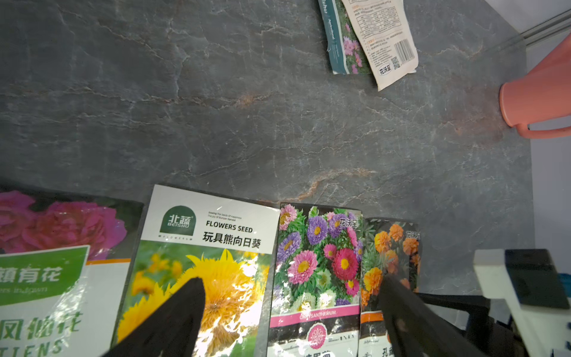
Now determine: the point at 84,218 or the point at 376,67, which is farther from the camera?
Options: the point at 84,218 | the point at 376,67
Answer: the point at 376,67
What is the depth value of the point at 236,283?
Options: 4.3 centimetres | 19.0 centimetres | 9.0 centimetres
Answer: 19.0 centimetres
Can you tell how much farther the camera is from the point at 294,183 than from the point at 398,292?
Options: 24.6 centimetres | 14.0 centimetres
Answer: 14.0 centimetres
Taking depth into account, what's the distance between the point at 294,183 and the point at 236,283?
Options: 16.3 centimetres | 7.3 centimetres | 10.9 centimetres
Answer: 10.9 centimetres
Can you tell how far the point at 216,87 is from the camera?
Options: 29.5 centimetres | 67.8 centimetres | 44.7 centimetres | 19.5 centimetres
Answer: 19.5 centimetres
